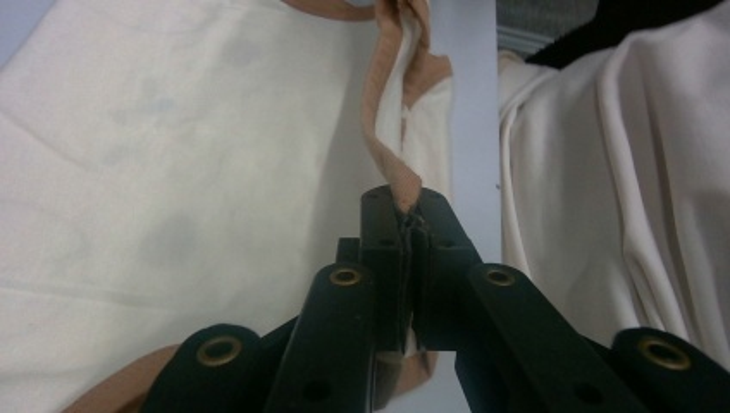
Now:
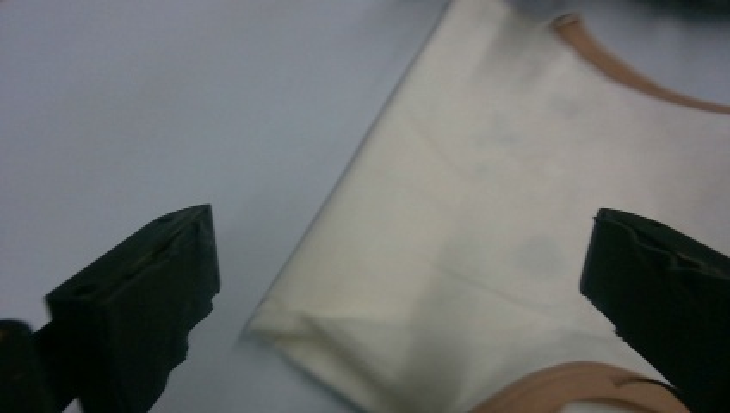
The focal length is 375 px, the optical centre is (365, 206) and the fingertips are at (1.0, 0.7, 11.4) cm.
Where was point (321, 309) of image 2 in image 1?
out of view
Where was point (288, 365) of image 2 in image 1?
out of view
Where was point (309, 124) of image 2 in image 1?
out of view
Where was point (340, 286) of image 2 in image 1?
out of view
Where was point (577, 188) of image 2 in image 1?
[231, 147]
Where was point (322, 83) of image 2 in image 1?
out of view
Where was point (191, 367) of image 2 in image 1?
out of view
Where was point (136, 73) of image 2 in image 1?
out of view
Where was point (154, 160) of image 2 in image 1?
out of view
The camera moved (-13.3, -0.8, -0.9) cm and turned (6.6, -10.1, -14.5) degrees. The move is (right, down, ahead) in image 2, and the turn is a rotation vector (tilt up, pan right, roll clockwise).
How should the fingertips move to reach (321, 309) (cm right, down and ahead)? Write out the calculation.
Match in image 1: out of view, so can't triangulate
Depth by eye ≈ 14.7 cm
Right of the camera = (x - centre x) · depth / focal length = (321 - 365) · 14.7 / 375 = -1.7 cm
Down from the camera = (y - centre y) · depth / focal length = (309 - 206) · 14.7 / 375 = 4.0 cm
From the fingertips = (right, down, depth) - fingertips = (-1.7, 4.0, 14.7) - (1.0, 0.7, 11.4) = (-2.7, 3.3, 3.3) cm
Between the fingers? no
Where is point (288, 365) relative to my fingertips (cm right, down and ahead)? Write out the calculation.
Match in image 1: out of view, so can't triangulate
Depth by eye ≈ 13.6 cm
Right of the camera = (x - centre x) · depth / focal length = (288 - 365) · 13.6 / 375 = -2.8 cm
Down from the camera = (y - centre y) · depth / focal length = (365 - 206) · 13.6 / 375 = 5.8 cm
From the fingertips = (right, down, depth) - fingertips = (-2.8, 5.8, 13.6) - (1.0, 0.7, 11.4) = (-3.8, 5.1, 2.2) cm
Between the fingers? no
